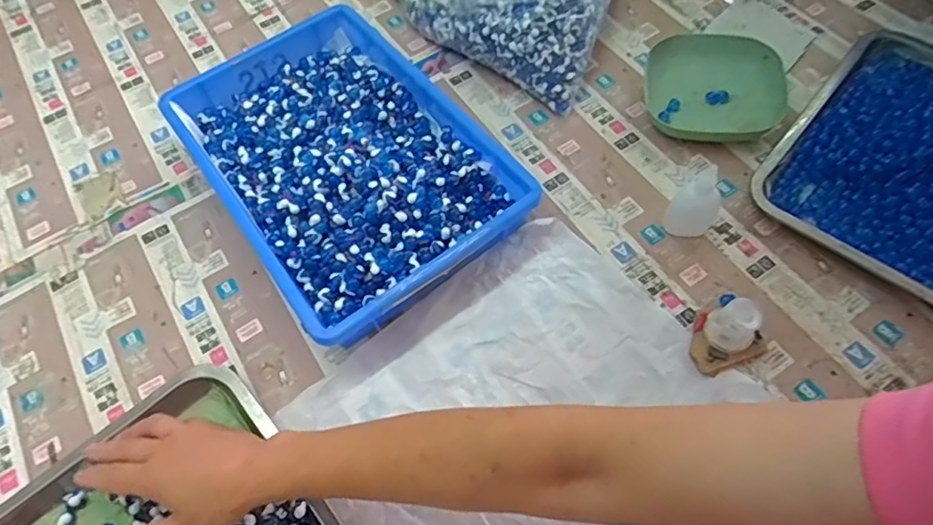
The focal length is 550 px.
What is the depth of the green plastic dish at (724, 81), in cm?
60.0
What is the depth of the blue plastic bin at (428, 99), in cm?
57.1
